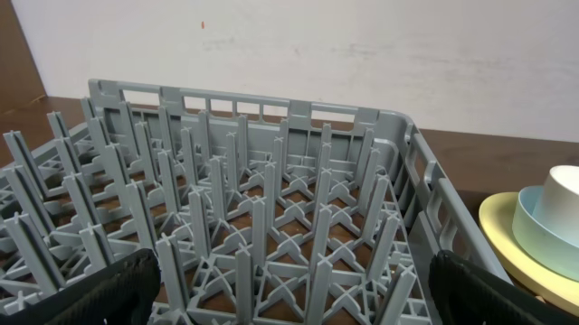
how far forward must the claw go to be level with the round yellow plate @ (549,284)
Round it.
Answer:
5 in
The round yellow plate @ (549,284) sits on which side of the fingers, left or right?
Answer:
right
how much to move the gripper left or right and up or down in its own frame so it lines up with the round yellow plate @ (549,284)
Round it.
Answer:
right by 10 in, then down by 6 in
